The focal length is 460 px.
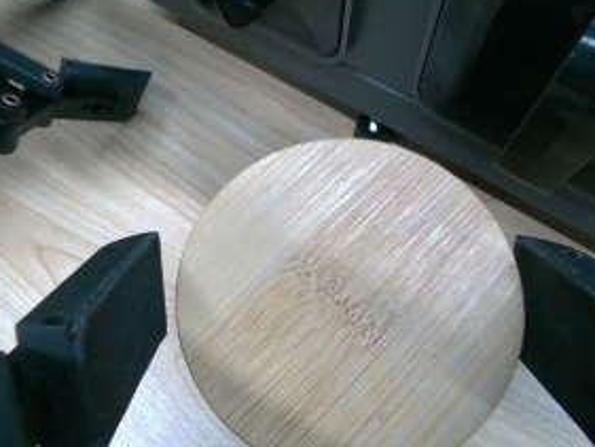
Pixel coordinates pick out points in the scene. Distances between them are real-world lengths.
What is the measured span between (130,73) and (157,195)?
5.1 cm

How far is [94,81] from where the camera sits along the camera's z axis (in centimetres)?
17.6

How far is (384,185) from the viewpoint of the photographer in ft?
0.276

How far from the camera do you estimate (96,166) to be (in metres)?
0.201

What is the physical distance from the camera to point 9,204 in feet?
0.642

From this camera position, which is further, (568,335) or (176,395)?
(176,395)

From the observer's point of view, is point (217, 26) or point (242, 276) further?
point (217, 26)

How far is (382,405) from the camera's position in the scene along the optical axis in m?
0.074

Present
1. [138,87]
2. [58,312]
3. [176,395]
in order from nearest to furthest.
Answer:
1. [58,312]
2. [176,395]
3. [138,87]

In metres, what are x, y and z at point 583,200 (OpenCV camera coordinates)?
(0.091, -0.007, 0.148)

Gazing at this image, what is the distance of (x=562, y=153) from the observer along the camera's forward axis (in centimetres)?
10.2

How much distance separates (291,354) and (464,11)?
0.095 metres

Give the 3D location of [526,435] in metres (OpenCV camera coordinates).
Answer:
(0.078, 0.072, 0.156)

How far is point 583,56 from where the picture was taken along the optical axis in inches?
3.32

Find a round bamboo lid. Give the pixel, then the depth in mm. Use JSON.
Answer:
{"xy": [350, 306], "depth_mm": 78}

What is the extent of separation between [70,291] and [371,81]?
0.127 meters

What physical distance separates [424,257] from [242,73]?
0.164 metres

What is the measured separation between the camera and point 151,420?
0.162 m
